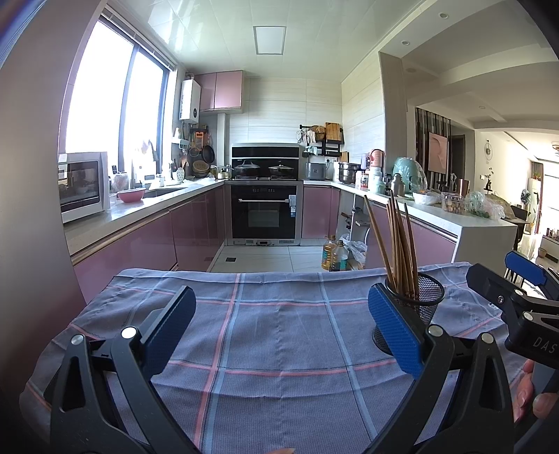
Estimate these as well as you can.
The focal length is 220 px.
Q1. Tell me if the spot at 252,64 is nearer to the camera than 1.3 m. (Y/N)
A1. N.

Q2. Which has the larger depth value, the spot at 193,214 or the spot at 276,111? Tell me briefly.
A2. That would be the spot at 276,111.

Q3. Relative to the spot at 359,126, how far back does the spot at 315,147 sit? Tell me briefly.
A3. Close to 0.55 m.

Q4. So how far away from us is the spot at 247,233 in this picture? Tell me briefly.
A4. The camera is 2.51 m from the spot at 247,233.

Q5. Need depth of the spot at 227,88 from the camera. Tell me briefly.
A5. About 2.26 m from the camera.

